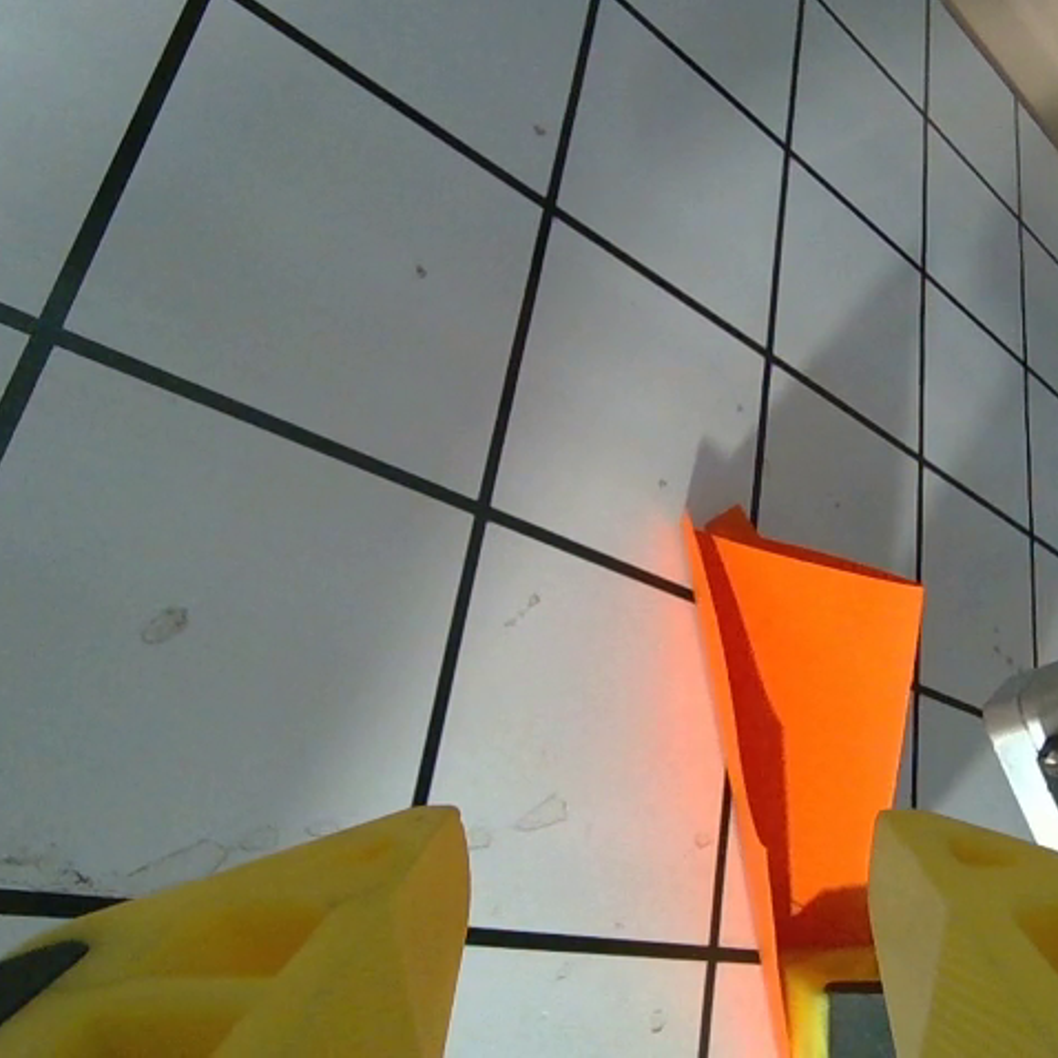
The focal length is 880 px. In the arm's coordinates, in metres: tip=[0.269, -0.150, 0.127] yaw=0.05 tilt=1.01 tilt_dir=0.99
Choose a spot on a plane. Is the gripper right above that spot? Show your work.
Plane: pixel (822, 704)
Spot straight below the gripper: (263, 823)
Error right in the image ~ 0.161 m
Error up in the image ~ 0.033 m
Image right, in the arm's axes = (cos(yaw), sin(yaw)) = (cos(0.05), sin(0.05)) = (0.999, 0.050)
Image up, in the arm's axes = (-sin(yaw), cos(yaw)) = (-0.050, 0.999)
Move = error right * image right + error up * image up = 0.161 * (0.999, 0.050) + 0.033 * (-0.050, 0.999) = (0.159, 0.041) m
Target = tip + move = (0.269, -0.150) + (0.159, 0.041) = (0.428, -0.109) m
Length of the move = sqrt(0.159**2 + 0.041**2) = 0.164 m
Lined up (within 0.02 m)? 0.164 >= 0.02, so no
